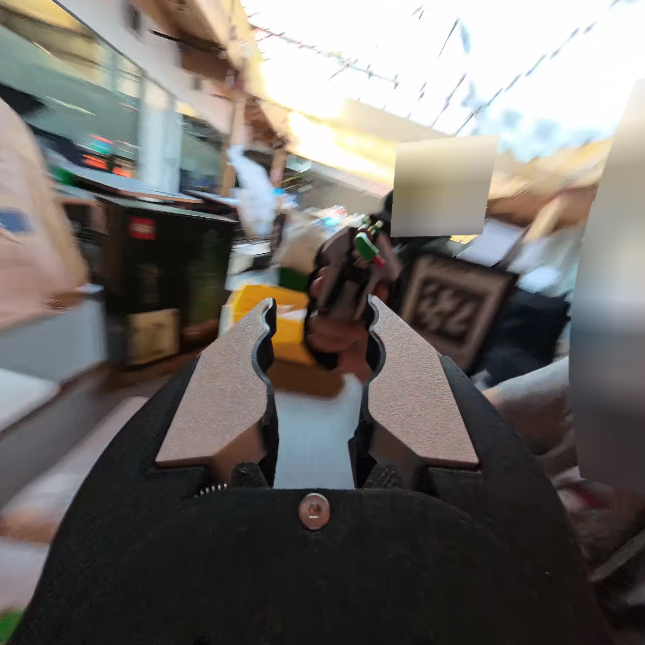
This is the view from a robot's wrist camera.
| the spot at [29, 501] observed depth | 25 centimeters |
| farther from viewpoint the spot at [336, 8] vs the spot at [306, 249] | The spot at [336, 8] |
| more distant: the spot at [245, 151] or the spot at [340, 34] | The spot at [340, 34] |
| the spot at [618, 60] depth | 415 centimeters |
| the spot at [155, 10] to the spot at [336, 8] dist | 306 centimeters |
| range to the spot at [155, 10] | 454 centimeters |
